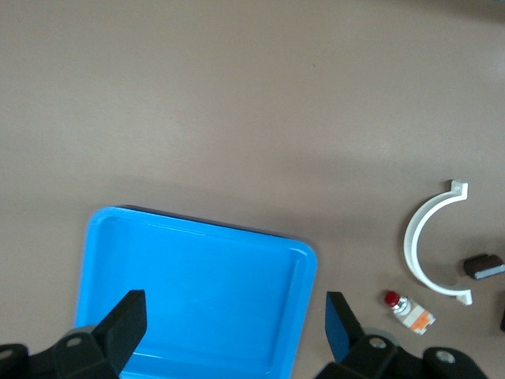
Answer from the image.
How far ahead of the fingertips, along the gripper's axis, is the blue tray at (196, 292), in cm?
Around 30.0 cm forward.
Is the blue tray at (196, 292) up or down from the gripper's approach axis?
Go down.
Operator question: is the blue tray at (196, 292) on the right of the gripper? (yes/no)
No
